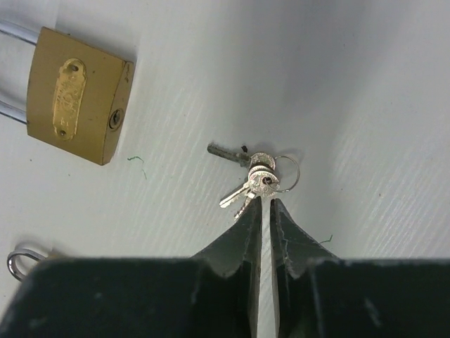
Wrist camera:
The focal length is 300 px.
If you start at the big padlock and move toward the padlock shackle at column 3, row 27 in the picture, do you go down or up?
up
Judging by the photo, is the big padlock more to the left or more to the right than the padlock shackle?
right
